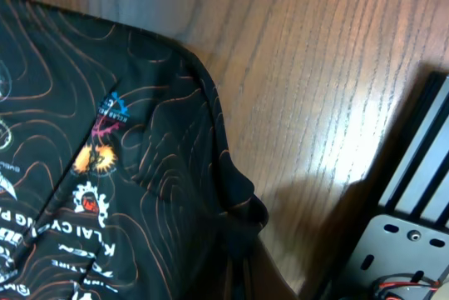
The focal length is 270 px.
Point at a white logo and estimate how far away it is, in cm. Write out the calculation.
Pixel: (90, 202)
Edges: (73, 191), (106, 211)
Size in the image = sqrt((106 - 73)**2 + (211 - 191)**2) = 39 px
Physical size ~ 3.7 cm
Distance = focal length * physical size / size in the image = 270 * 3.7 / 39 = 25.6 cm
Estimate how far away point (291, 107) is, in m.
0.208
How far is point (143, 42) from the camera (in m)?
0.202
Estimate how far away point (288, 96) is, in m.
0.205
